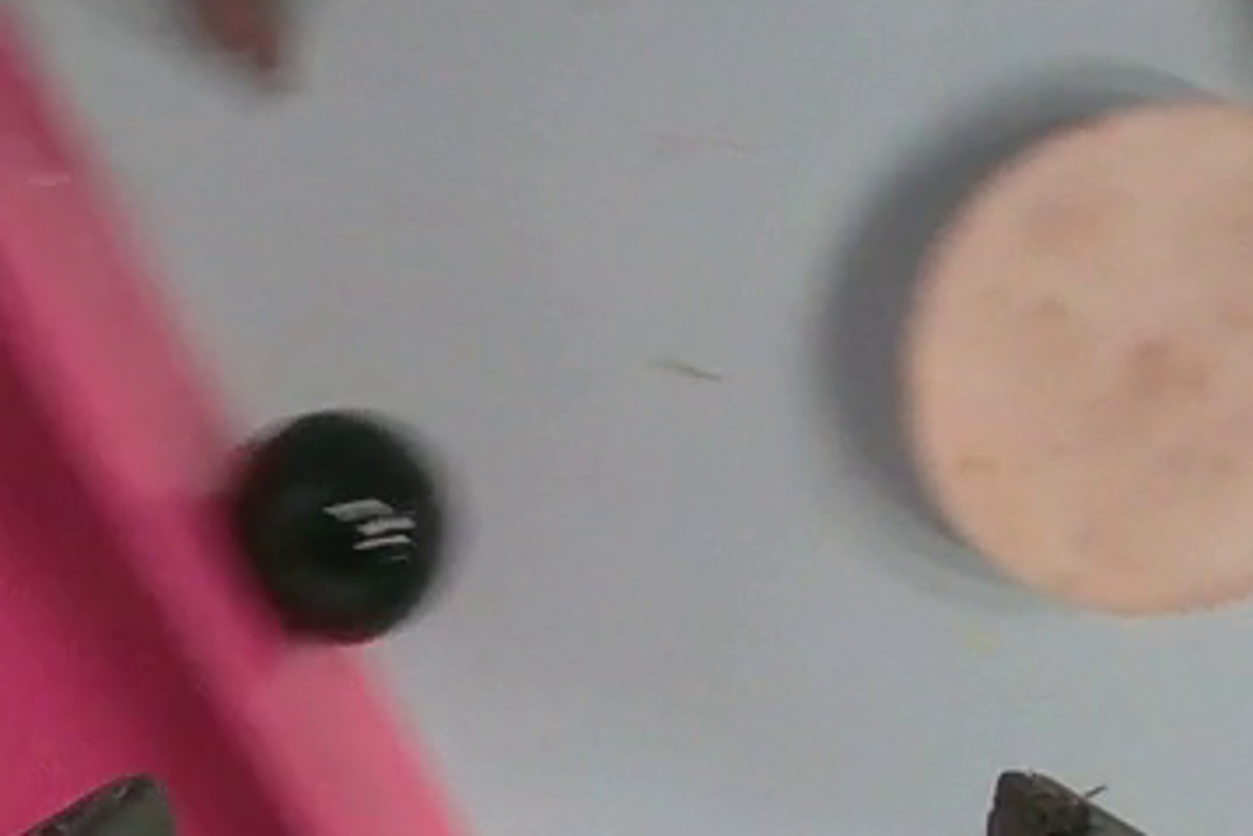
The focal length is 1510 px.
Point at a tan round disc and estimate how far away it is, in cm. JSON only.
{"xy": [1170, 330], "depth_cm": 25.8}
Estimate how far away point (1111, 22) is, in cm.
25.7
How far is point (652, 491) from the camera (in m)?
0.28
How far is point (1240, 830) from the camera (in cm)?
29.8
